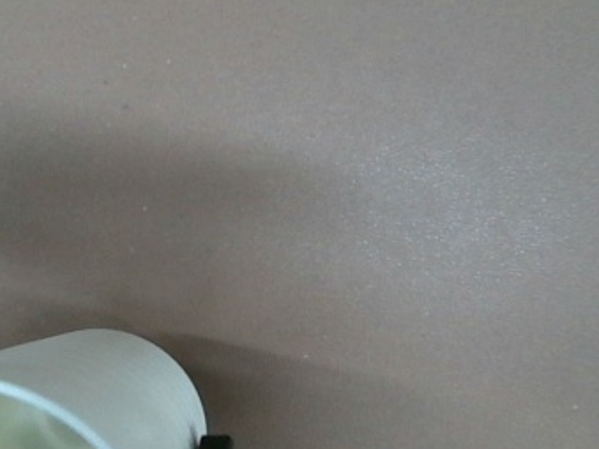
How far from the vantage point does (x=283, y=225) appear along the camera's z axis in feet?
0.67

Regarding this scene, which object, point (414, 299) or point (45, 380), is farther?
point (414, 299)

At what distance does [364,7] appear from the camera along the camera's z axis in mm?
202

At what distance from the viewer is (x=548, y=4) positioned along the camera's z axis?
0.672ft

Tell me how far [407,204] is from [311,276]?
0.04 metres

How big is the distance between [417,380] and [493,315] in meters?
0.03

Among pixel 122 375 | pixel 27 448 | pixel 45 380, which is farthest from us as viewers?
pixel 27 448

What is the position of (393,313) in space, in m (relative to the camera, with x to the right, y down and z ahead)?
(0.027, 0.026, 0.206)

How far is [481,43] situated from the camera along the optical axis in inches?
8.04

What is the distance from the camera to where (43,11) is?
0.20 m

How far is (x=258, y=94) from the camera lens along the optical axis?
0.20 meters

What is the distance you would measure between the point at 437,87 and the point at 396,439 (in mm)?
105

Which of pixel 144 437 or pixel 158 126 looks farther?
pixel 158 126

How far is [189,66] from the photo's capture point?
0.20 m

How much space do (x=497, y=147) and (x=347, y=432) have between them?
0.10m

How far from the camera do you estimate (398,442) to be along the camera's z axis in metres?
0.21

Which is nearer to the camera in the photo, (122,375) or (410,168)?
(122,375)

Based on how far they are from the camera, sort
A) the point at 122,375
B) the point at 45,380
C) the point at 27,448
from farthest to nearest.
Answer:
the point at 27,448 → the point at 122,375 → the point at 45,380

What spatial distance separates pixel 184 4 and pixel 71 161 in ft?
0.19

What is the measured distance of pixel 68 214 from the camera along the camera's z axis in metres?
0.20

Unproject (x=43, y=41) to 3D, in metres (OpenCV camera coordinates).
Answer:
(-0.076, -0.054, 0.197)

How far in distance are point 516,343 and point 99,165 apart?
13.4cm

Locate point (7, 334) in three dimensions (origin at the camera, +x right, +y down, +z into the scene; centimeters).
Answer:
(-8.8, 3.3, 19.9)
